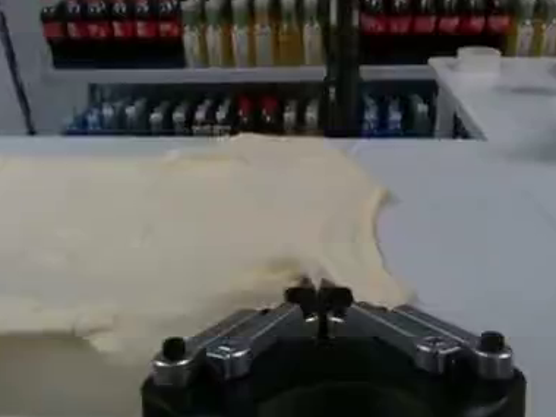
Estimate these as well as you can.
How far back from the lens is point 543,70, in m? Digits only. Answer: 1.106
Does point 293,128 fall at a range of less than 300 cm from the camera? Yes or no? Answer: Yes
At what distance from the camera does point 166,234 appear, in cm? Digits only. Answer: 53.4
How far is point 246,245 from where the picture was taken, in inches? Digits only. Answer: 20.2
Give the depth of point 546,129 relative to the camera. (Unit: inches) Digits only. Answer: 30.5
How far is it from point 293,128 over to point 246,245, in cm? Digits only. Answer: 106.6
